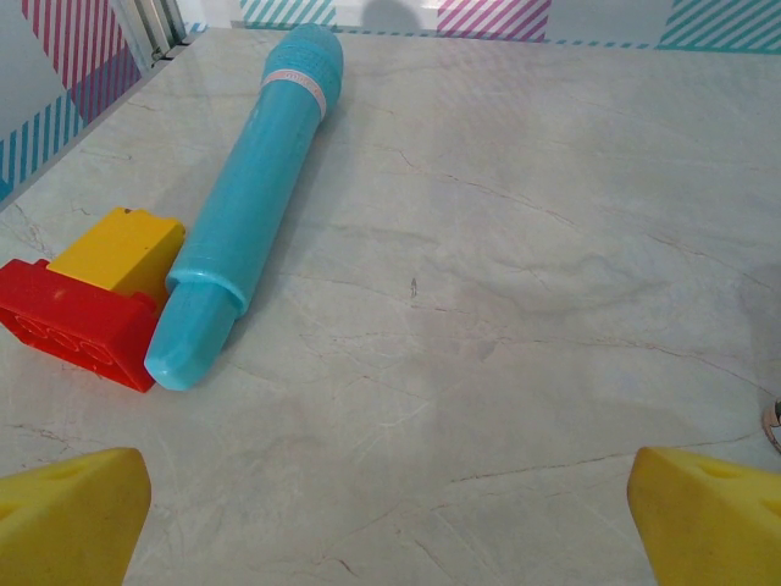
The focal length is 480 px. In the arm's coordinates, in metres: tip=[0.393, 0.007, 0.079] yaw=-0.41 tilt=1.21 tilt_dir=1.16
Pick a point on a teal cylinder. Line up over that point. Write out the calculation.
Teal cylinder: pixel (251, 195)
Going straight down, the gripper lands at: (389, 561)
Error right in the image ≈ -0.055 m
Error up in the image ≈ 0.132 m
Image right, in the arm's axes = (cos(yaw), sin(yaw)) = (cos(-0.41), sin(-0.41)) = (0.917, -0.399)
Image up, in the arm's axes = (-sin(yaw), cos(yaw)) = (0.399, 0.917)
Move = error right × image right + error up × image up = -0.055 × (0.917, -0.399) + 0.132 × (0.399, 0.917) = (0.002, 0.143) m
New position = tip + move = (0.393, 0.007) + (0.002, 0.143) = (0.395, 0.150) m
Length of the move = √(0.002² + 0.143²) = 0.143 m
Lined up already (within 0.02 m)? 0.143 ≥ 0.02, so no
